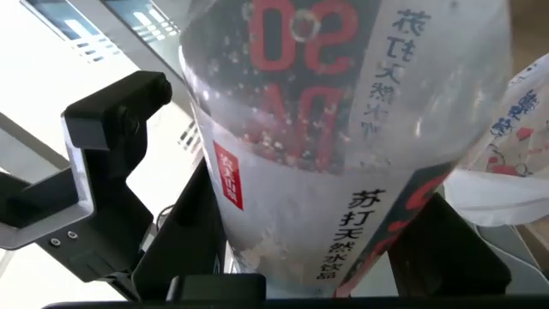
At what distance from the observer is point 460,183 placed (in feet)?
1.650

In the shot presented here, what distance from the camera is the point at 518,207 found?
45.1cm

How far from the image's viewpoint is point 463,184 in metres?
0.500

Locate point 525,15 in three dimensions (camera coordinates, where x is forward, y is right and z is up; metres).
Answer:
(0.820, 0.742, 0.402)

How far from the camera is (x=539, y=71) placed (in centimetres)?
50.5

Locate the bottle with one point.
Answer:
(344,129)

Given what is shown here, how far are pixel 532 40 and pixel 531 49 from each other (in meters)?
0.041

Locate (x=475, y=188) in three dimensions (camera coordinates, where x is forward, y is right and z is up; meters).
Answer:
(0.488, 0.356, -0.063)

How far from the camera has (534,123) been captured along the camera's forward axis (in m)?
0.533

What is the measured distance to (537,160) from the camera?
0.500m

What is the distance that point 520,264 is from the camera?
39.47 inches

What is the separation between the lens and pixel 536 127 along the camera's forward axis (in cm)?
53.3
